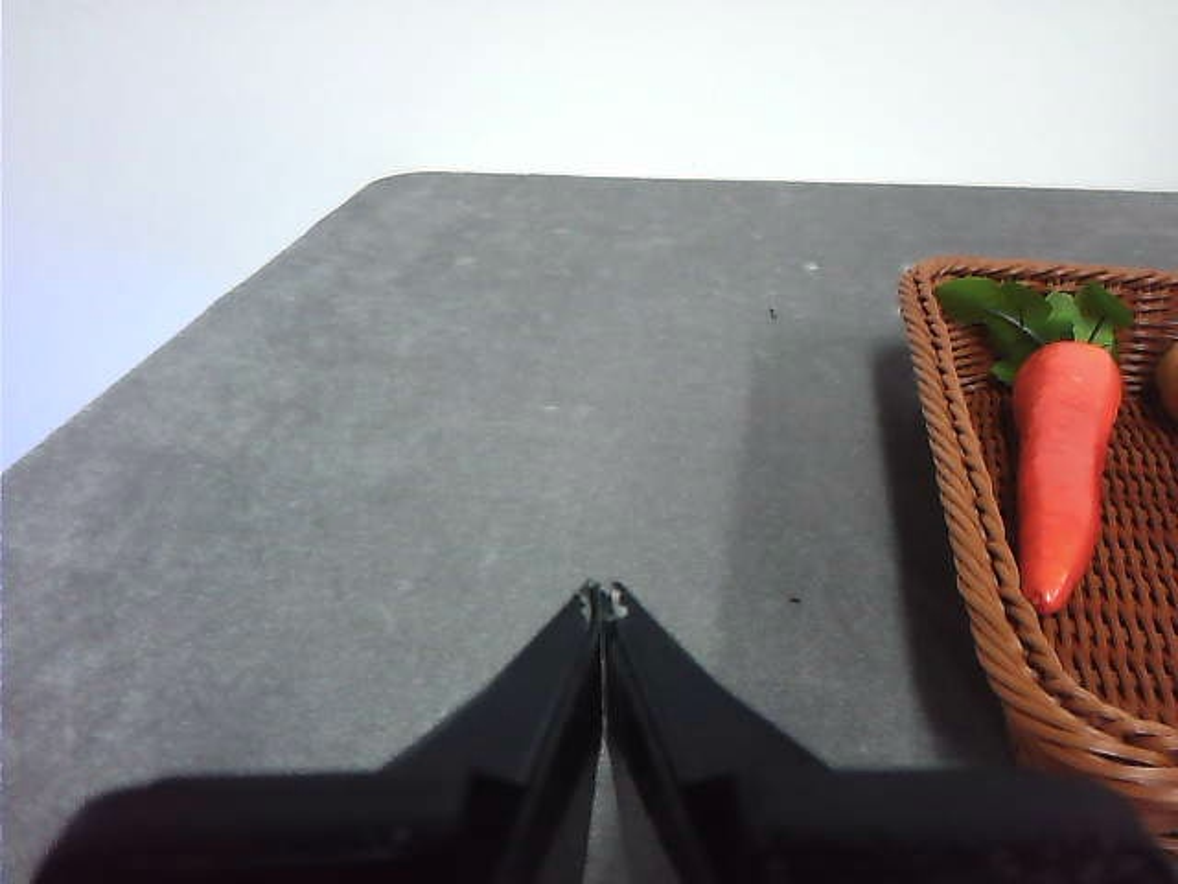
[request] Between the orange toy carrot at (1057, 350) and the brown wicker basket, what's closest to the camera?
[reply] brown wicker basket
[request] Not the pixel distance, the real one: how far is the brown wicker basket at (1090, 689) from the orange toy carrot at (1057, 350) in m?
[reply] 0.148
